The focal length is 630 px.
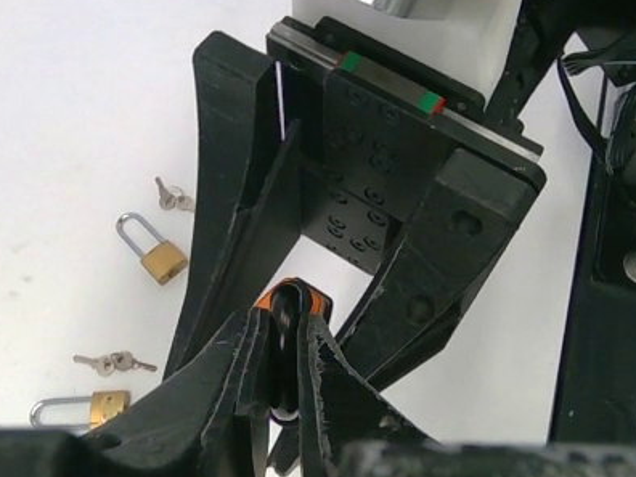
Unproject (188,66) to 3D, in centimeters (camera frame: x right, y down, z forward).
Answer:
(-12.6, -16.7, 61.1)

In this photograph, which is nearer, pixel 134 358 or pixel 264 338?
pixel 264 338

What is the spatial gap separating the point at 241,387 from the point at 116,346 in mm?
433

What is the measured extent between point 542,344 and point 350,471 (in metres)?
0.51

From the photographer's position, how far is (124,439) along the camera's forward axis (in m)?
0.07

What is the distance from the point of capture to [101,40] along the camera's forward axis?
62.1 cm

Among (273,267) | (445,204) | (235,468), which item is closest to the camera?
(235,468)

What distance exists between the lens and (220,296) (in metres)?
0.20

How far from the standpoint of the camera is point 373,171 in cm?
18.3

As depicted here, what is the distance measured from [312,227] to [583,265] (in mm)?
382

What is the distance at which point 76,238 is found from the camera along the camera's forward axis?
21.00 inches

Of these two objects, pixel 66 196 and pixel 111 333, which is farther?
pixel 66 196

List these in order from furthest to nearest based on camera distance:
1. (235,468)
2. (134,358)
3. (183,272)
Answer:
1. (183,272)
2. (134,358)
3. (235,468)

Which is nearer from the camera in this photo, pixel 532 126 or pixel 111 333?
pixel 111 333

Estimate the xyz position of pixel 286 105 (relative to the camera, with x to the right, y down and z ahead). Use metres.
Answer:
(-0.009, -0.037, 0.175)

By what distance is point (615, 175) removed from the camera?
0.55m

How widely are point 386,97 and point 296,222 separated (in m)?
0.07

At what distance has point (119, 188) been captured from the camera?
0.55m

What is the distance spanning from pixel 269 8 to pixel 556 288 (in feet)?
1.28

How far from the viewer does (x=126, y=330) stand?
19.75 inches

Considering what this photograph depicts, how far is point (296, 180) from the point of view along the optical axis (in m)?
0.20

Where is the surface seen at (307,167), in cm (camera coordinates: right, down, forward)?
(-0.3, -2.2, 19.7)

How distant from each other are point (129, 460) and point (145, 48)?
0.63m
